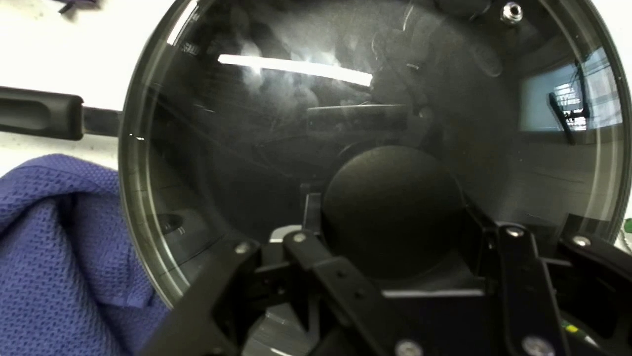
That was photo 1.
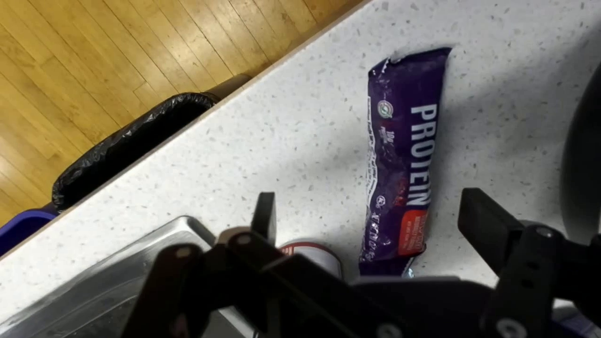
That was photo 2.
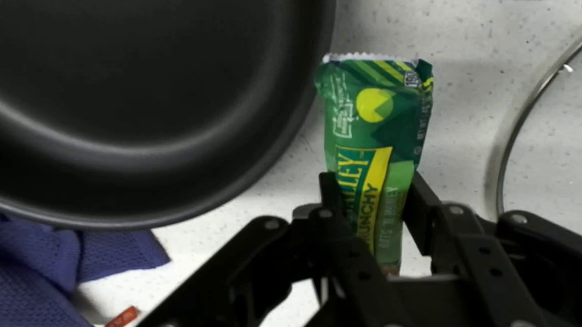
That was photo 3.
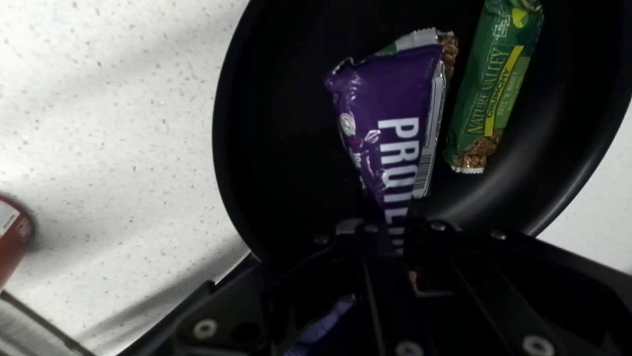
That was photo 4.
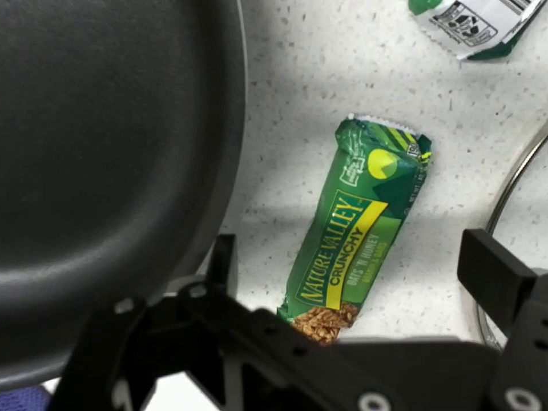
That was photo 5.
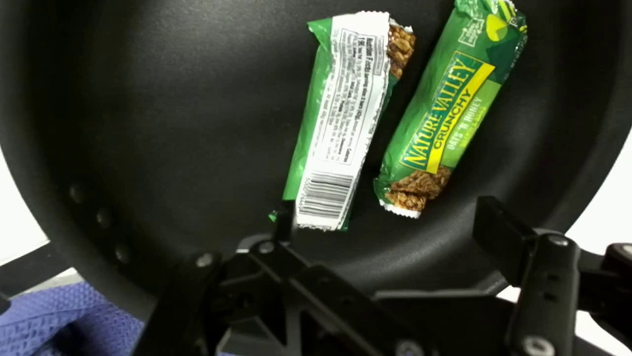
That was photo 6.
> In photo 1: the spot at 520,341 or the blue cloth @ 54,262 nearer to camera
The spot at 520,341
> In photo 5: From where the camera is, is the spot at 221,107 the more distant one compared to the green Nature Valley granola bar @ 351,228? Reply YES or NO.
NO
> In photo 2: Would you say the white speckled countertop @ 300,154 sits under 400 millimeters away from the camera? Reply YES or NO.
YES
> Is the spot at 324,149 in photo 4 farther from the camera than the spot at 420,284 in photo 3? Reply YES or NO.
YES
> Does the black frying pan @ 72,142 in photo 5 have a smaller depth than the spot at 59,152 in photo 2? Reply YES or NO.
YES
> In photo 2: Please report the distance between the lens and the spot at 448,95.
Roughly 195 millimeters
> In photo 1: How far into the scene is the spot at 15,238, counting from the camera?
Roughly 254 millimeters
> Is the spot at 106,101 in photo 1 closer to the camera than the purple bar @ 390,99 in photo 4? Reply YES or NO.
NO
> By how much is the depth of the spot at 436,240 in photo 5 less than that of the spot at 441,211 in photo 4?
91 millimeters
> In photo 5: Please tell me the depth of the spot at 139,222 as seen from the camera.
Roughly 206 millimeters
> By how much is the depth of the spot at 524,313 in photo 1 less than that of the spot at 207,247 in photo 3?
246 millimeters
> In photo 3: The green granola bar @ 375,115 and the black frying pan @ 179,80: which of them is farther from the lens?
The black frying pan
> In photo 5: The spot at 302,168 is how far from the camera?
Roughly 209 millimeters
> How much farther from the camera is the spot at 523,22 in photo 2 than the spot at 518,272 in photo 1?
86 millimeters
